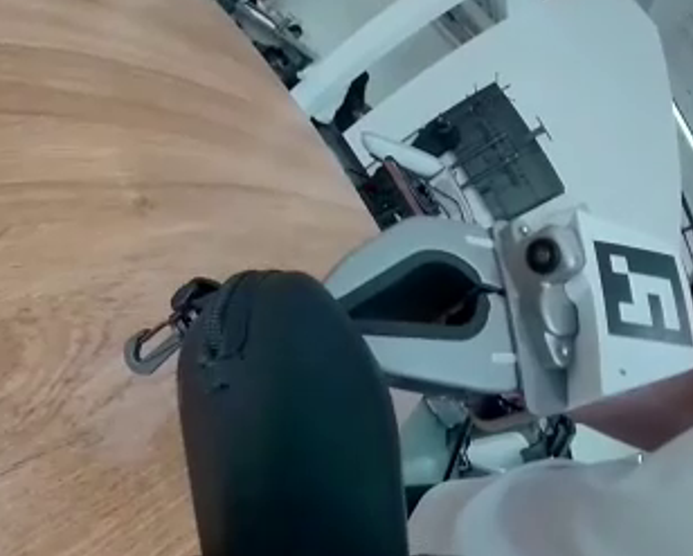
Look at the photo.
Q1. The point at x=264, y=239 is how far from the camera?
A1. roughly 31.9 centimetres

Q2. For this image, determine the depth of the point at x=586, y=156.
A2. roughly 250.7 centimetres

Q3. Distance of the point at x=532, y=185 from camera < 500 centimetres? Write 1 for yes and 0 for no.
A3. 1

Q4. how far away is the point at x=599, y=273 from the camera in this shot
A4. roughly 14.3 centimetres

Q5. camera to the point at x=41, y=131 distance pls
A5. roughly 18.5 centimetres

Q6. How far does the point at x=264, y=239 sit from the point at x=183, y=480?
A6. roughly 22.7 centimetres

